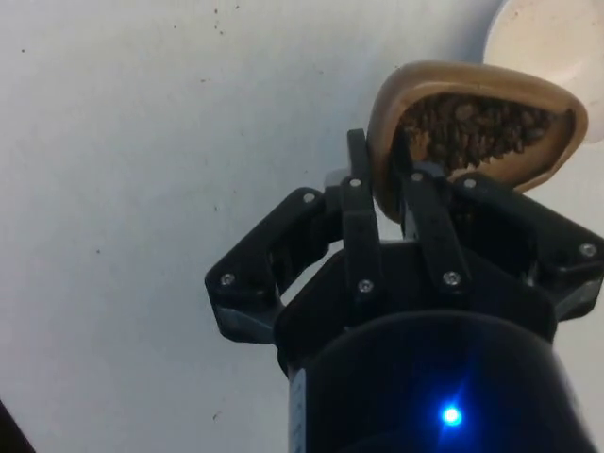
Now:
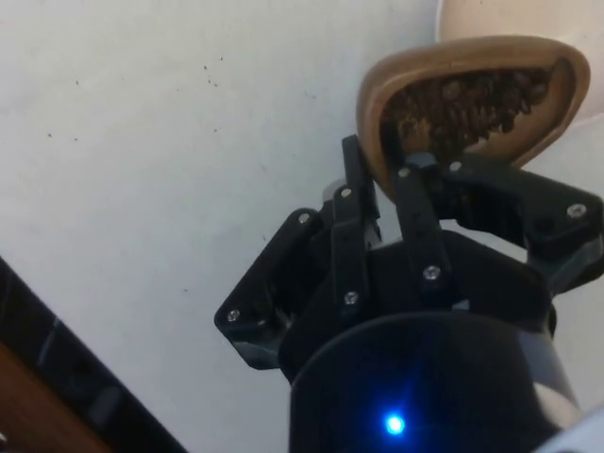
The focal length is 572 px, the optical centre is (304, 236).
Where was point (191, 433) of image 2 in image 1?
[38, 419]
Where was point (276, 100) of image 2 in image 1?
[281, 66]
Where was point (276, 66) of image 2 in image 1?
[293, 32]
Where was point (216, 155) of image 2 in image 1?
[193, 108]
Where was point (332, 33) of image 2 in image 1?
[362, 16]
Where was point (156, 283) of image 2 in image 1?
[61, 238]
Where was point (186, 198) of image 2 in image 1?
[138, 147]
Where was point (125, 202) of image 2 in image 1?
[57, 137]
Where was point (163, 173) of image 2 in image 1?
[121, 113]
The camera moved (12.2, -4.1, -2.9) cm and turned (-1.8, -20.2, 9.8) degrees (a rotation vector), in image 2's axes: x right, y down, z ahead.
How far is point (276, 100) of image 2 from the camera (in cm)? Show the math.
Match in image 1: (281, 66)
Lens distortion: small
With the camera's turn undone = (281, 66) rotated by (1.8, 20.2, -9.8) degrees = (456, 28)
Disparity in x = 456 - 276 = 180 px
Pixels from centre = 456 - 304 = 152 px
Depth = (focal length * move right - pixels from centre * move ahead) / disparity = (572 * 12.2 - 152 * (-2.9)) / 180 = (6978.4 - (-440.8)) / 180 = 7419.2 / 180 = 41.2 cm
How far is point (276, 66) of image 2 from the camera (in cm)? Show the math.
Match in image 1: (293, 32)
Lens distortion: small
With the camera's turn undone = (293, 32) rotated by (1.8, 20.2, -9.8) degrees = (463, -11)
Disparity in x = 463 - 276 = 187 px
Pixels from centre = 463 - 304 = 159 px
Depth = (focal length * move right - pixels from centre * move ahead) / disparity = (572 * 12.2 - 159 * (-2.9)) / 187 = (6978.4 - (-461.1)) / 187 = 7439.5 / 187 = 39.8 cm
